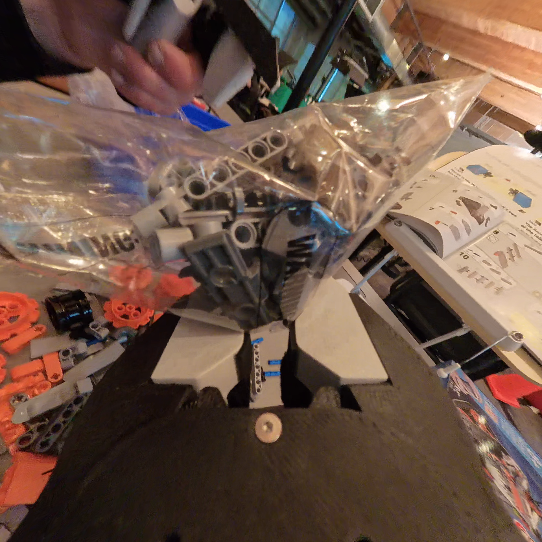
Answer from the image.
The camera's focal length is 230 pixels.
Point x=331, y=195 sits 56 mm from the camera.
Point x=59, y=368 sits 163 mm from the camera.
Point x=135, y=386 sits 61 mm from the camera.
